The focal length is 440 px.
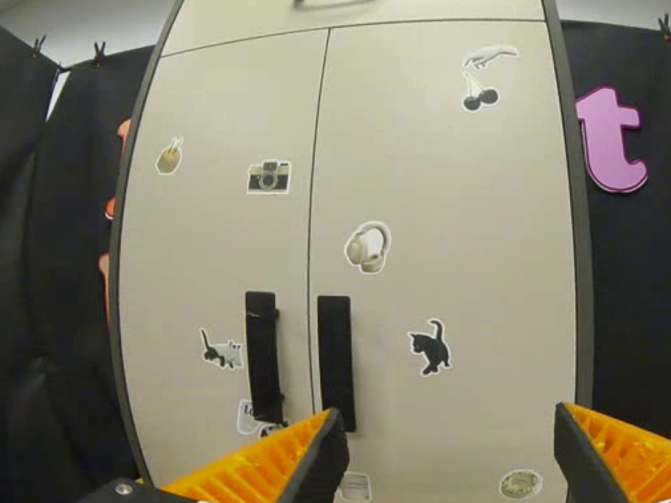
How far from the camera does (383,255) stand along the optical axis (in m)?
0.388

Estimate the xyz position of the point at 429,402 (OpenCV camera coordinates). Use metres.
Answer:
(0.079, 0.159, 0.365)

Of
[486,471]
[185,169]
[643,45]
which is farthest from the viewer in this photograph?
[643,45]

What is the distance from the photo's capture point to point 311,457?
4.80 inches

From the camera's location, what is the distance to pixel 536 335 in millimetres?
338

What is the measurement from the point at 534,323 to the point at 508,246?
82 mm

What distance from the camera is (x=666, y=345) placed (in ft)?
2.385

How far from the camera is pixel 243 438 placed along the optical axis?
423 millimetres

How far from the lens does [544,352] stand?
0.335 m

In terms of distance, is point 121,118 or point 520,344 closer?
point 520,344

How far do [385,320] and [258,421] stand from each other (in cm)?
19.0

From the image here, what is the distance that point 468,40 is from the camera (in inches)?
15.14

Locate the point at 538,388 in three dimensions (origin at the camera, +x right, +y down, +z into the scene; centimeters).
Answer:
(17.3, 14.4, 33.4)

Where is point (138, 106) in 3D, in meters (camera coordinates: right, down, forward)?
(-0.278, -0.207, 0.507)

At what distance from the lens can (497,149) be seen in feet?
1.193

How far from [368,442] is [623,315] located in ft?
2.328

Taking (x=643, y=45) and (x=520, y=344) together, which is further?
(x=643, y=45)

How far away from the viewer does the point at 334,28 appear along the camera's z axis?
0.434 meters

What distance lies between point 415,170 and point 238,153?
0.194 metres

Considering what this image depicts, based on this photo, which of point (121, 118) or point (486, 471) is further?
point (121, 118)

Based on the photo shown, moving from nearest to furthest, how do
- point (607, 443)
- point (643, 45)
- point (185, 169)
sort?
point (607, 443)
point (185, 169)
point (643, 45)

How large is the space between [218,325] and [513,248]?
0.307 m

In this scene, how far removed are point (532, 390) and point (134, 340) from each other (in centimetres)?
44.2
